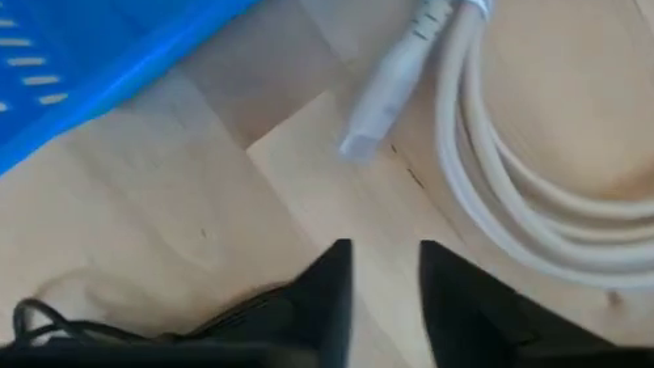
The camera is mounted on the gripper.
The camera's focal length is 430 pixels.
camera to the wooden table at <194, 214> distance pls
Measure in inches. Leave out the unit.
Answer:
6.4
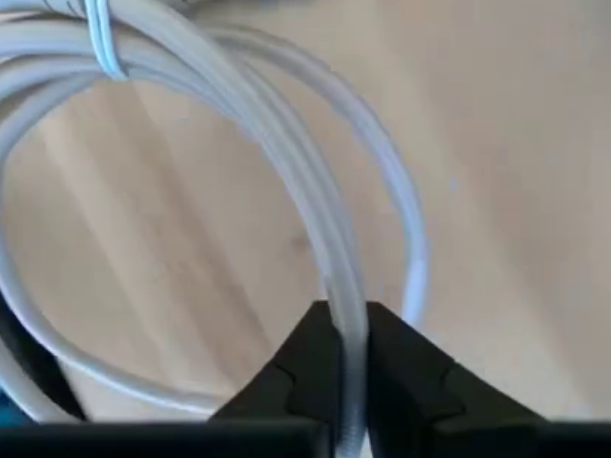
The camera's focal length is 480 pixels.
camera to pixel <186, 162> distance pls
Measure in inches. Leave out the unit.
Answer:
7.2
